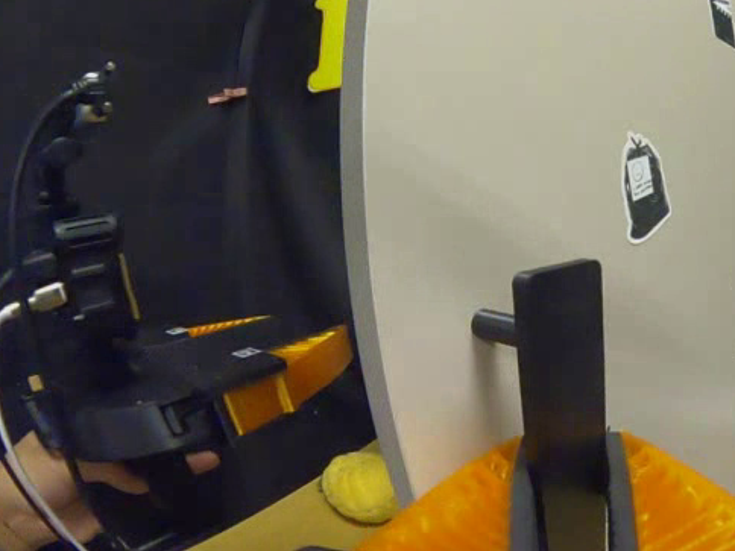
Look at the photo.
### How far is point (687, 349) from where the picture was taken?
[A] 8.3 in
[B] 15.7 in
A

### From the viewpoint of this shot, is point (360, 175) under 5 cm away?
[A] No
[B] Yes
A

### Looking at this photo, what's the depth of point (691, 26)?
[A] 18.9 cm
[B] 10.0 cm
A

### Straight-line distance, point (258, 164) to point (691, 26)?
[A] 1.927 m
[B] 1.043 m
B

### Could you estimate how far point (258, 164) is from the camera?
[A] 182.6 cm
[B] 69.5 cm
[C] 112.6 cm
C

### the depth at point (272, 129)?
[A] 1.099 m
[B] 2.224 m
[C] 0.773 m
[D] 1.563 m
A

